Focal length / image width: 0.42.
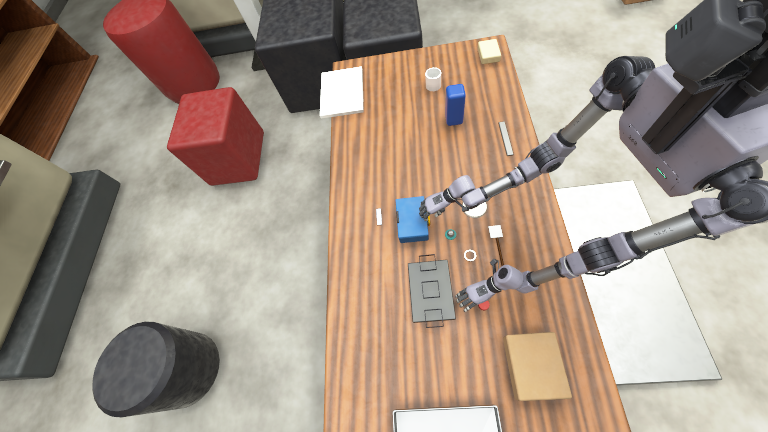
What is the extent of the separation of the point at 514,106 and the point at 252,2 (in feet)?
8.380

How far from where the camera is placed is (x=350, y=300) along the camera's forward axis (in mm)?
1494

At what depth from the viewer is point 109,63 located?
3.917m

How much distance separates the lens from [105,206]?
9.400 feet

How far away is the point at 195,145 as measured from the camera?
7.863 feet

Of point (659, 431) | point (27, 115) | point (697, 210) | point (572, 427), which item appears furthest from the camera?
point (27, 115)

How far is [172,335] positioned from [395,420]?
1395mm

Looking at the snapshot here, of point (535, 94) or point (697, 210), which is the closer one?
point (697, 210)

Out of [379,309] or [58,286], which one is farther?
[58,286]

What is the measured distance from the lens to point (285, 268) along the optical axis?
246.0 cm

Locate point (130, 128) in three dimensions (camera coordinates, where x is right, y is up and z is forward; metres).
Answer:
(-2.539, 0.876, 3.372)

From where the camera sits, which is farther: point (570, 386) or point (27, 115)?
point (27, 115)

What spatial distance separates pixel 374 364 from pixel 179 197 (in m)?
2.424

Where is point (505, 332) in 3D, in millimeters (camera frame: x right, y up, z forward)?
(486, -466, 1346)

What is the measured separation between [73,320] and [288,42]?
2.630m

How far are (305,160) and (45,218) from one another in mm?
1970

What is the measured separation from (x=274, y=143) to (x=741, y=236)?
342.4 cm

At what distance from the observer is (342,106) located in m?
1.979

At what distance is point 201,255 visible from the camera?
8.568 ft

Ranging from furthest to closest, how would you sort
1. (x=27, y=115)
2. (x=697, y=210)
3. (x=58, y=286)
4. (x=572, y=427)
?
(x=27, y=115), (x=58, y=286), (x=572, y=427), (x=697, y=210)

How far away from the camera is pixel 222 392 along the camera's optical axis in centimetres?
214.8

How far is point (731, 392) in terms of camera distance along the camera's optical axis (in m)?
1.776

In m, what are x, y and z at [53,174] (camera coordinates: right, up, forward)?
(-2.575, 0.323, 2.623)
